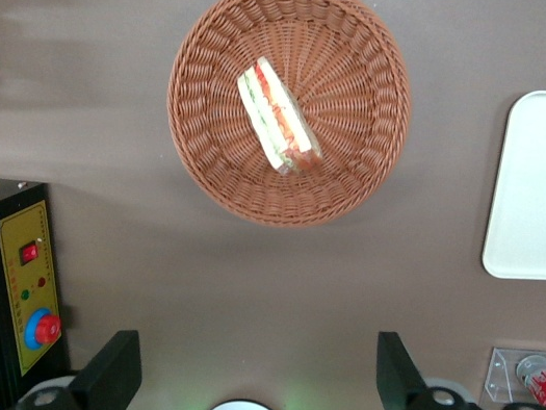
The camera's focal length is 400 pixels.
nearest pick (the spot at (370, 292), the spot at (282, 55)): The spot at (282, 55).
nearest pick (the spot at (224, 339), the spot at (371, 109)): The spot at (371, 109).
the spot at (205, 8) camera range: 51.5 cm.
the spot at (15, 396) depth: 57.0 cm.
the spot at (200, 159) camera depth: 53.0 cm.
the spot at (200, 159)–the spot at (370, 292) distance: 32.3 cm.
